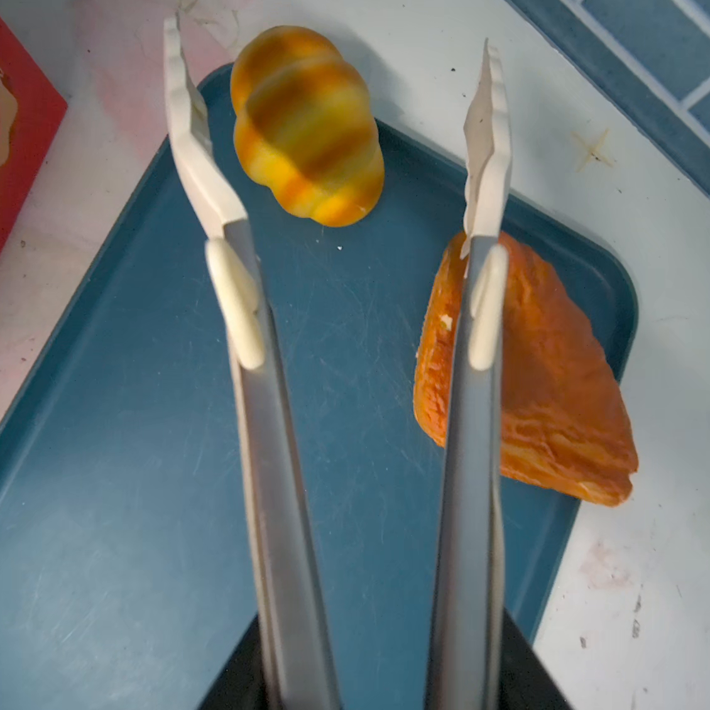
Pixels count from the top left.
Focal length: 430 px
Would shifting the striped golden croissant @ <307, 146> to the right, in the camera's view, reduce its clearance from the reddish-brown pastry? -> Yes
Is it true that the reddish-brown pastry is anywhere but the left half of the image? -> Yes
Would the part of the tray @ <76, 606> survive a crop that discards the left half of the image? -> No
